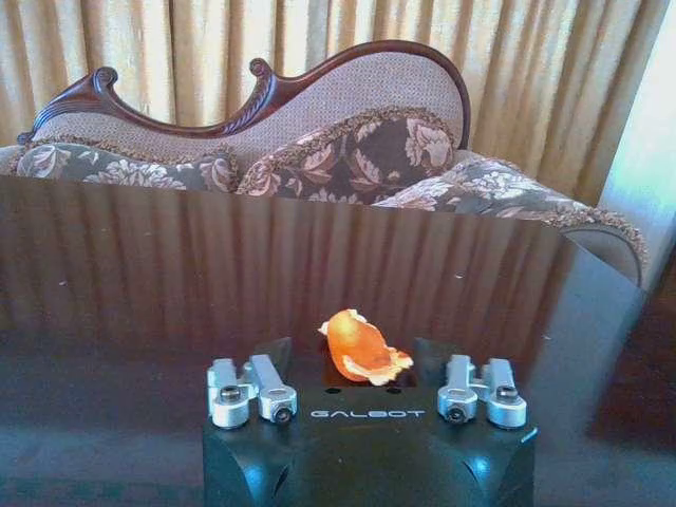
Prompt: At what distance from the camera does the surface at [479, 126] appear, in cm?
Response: Approximately 213.6 cm.

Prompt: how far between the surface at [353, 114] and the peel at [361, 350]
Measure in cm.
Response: Approximately 127.5 cm.

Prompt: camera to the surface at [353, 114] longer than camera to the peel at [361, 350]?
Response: Yes.

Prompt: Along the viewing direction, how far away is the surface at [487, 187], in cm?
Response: Approximately 113.8 cm.

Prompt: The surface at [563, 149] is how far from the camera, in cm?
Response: Approximately 222.8 cm.

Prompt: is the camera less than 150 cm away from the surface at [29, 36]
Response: No.

